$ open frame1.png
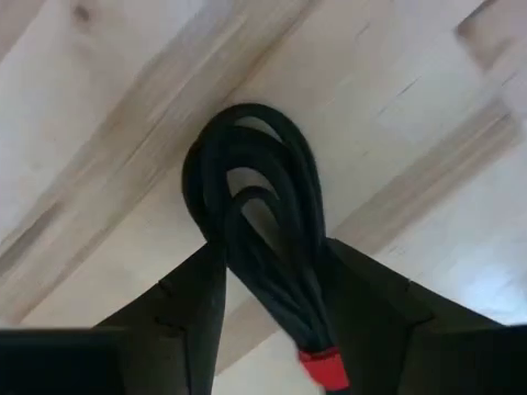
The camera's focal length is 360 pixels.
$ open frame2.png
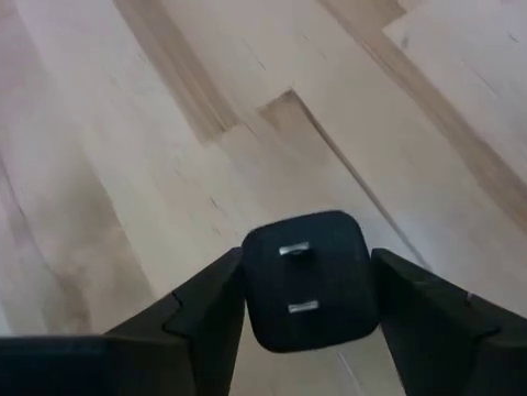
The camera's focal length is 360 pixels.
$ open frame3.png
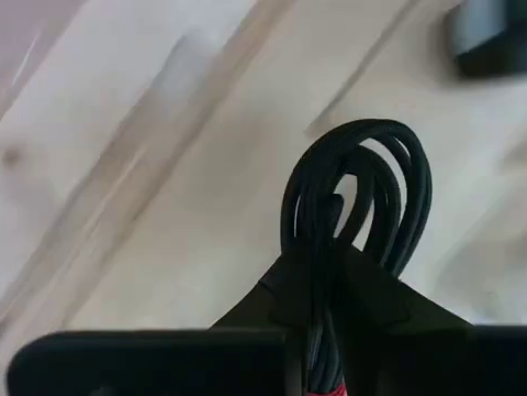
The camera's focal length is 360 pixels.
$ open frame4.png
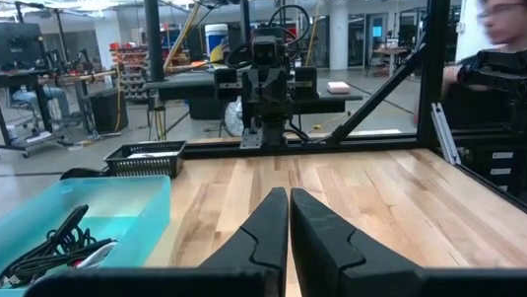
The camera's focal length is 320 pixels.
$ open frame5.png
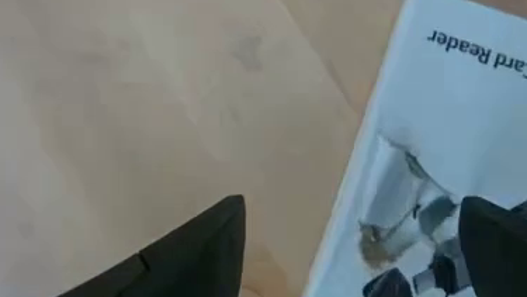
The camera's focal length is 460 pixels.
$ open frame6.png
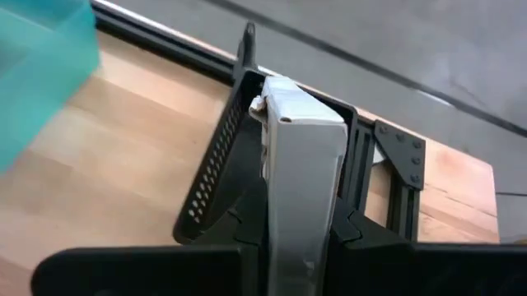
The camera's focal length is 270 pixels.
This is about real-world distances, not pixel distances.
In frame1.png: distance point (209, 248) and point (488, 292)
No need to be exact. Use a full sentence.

The direct distance between point (209, 248) and point (488, 292) works out to 10 cm.

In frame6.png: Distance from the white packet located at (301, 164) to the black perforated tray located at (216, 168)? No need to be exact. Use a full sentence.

In the real scene, the black perforated tray located at (216, 168) and the white packet located at (301, 164) are separated by 17 cm, point to point.

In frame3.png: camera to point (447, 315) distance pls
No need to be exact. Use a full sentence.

Along the camera's viewing axis, point (447, 315) is 6 cm out.

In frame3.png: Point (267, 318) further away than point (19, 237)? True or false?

False

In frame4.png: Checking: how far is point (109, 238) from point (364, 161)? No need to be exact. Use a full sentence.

Between point (109, 238) and point (364, 161), the distance is 51 cm.

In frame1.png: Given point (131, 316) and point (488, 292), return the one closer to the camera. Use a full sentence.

The nearer to the camera, of point (131, 316) and point (488, 292), is point (131, 316).

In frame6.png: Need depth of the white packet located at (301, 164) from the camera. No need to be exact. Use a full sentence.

Looking through the camera, the white packet located at (301, 164) is about 6 cm away.

